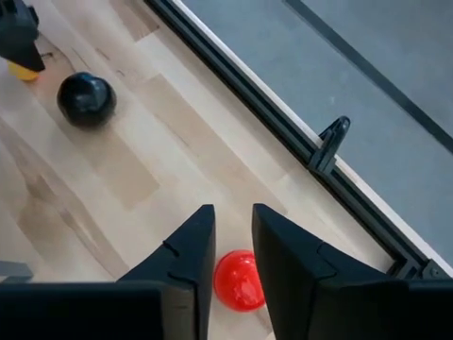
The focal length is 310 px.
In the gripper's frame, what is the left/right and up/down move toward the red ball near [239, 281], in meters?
right by 0.014 m, down by 0.133 m
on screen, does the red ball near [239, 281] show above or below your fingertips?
below
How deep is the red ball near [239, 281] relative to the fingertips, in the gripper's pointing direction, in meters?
around 0.123 m
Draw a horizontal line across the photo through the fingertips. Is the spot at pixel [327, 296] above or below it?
below
